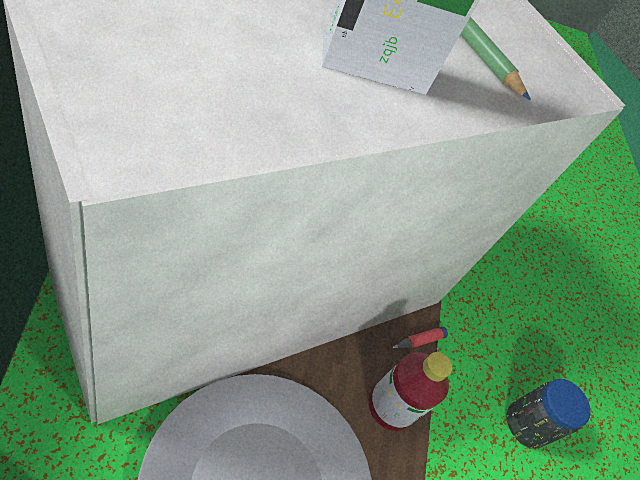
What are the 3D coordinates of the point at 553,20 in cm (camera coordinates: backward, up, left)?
(-152.2, 59.2, -63.0)

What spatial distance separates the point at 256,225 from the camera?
42.0 cm

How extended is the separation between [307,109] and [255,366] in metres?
0.401

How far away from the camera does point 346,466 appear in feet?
2.200

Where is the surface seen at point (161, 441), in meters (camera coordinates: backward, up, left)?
(-0.623, -0.223, 0.175)

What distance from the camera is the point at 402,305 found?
2.581ft

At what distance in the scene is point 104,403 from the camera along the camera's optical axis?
0.585m

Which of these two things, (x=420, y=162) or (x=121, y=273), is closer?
(x=121, y=273)

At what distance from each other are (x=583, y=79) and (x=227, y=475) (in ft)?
1.855

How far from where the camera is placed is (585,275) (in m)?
0.999

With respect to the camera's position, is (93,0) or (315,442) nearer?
(93,0)

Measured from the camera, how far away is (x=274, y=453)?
0.663 meters

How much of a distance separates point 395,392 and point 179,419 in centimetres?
25.2

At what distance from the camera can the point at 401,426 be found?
713mm

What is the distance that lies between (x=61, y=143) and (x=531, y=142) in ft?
1.298

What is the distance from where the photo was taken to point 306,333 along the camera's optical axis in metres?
0.696

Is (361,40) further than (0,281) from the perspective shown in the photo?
No
